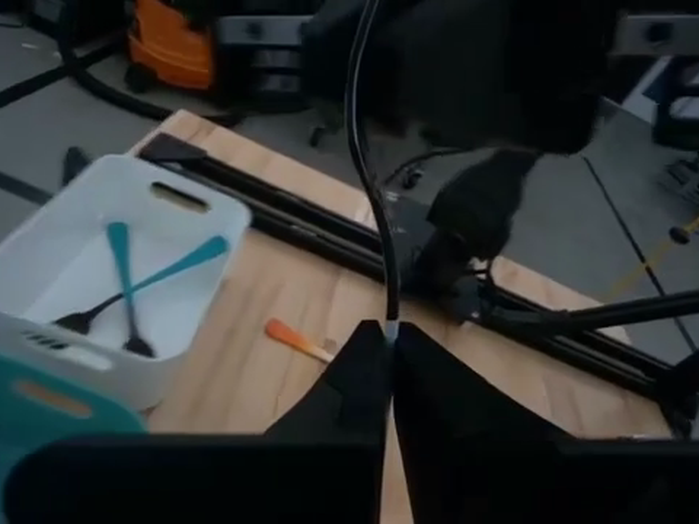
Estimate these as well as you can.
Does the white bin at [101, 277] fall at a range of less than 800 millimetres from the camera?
Yep
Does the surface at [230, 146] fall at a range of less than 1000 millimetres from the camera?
Yep
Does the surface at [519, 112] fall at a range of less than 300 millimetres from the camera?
Yep
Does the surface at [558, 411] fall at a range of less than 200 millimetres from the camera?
Nope
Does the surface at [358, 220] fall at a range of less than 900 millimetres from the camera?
Yep
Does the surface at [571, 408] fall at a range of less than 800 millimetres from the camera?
Yep
